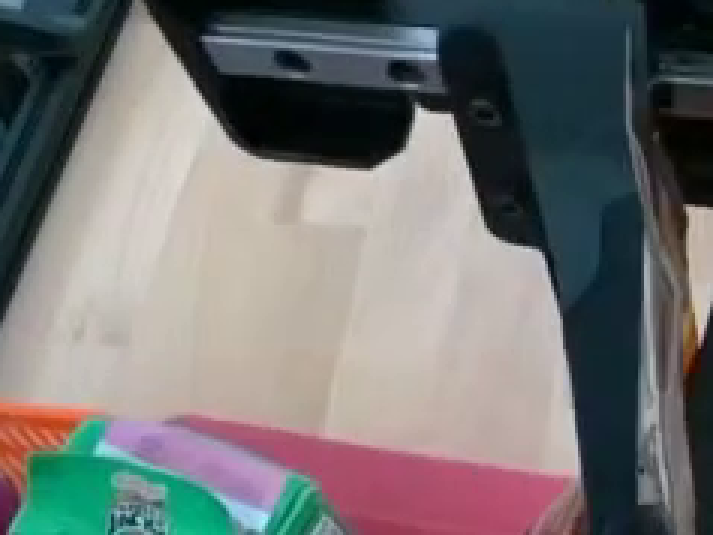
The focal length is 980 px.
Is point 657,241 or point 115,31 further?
point 115,31

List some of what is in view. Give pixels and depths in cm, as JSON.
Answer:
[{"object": "packet", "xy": [660, 272], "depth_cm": 11.9}]

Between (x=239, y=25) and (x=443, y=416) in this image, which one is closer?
(x=239, y=25)

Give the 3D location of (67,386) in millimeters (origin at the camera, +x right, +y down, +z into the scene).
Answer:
(-121, 53, 453)

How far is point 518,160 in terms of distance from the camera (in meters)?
0.156

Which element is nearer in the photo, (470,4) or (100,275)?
(470,4)

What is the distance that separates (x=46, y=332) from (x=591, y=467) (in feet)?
1.282

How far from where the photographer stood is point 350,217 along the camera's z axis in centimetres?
46.4

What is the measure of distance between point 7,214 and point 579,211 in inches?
16.11

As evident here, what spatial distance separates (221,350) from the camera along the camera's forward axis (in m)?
0.444

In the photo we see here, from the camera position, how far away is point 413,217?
0.456 meters

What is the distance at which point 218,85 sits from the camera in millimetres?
186

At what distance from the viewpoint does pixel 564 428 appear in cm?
38.6

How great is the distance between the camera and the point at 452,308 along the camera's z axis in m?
0.427

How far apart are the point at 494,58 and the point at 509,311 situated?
11.35 inches

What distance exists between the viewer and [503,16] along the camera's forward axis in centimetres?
13.5

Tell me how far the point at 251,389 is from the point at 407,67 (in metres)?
0.280

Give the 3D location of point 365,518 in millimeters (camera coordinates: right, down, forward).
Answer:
(4, 87, 339)
